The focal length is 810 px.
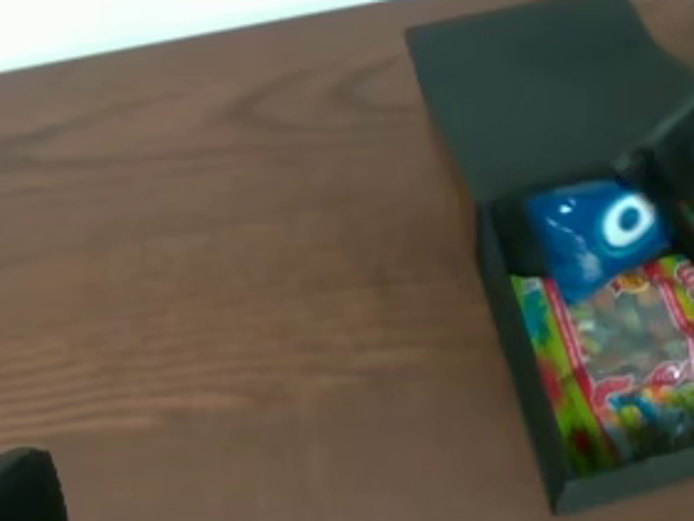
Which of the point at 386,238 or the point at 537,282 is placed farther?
the point at 386,238

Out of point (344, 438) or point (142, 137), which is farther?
point (142, 137)

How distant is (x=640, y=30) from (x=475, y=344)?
0.32 metres

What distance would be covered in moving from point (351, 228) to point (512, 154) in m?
0.13

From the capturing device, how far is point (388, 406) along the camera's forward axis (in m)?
0.53

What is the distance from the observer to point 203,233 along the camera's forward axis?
615 mm

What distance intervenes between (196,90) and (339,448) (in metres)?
0.34

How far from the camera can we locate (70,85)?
712mm

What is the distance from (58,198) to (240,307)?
18.7cm

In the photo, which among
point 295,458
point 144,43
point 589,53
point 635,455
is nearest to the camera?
point 635,455

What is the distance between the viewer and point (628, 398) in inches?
18.77

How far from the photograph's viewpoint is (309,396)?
21.22 inches

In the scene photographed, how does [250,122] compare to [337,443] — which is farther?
[250,122]

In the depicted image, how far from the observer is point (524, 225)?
50.7 cm

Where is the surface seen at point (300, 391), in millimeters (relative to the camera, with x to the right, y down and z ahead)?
(-29, 86, 541)

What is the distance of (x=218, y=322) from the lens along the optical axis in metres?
0.57

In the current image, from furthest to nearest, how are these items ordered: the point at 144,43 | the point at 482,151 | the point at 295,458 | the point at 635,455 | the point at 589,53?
the point at 144,43 > the point at 589,53 > the point at 482,151 > the point at 295,458 > the point at 635,455

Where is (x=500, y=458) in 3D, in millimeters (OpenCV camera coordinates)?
(96, 122, 500)

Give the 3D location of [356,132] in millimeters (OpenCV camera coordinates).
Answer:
(9, -103, 643)

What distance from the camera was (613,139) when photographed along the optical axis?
525 millimetres

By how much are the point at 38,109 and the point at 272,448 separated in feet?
1.23

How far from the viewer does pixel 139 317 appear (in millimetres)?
586

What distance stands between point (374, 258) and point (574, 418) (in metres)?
0.18
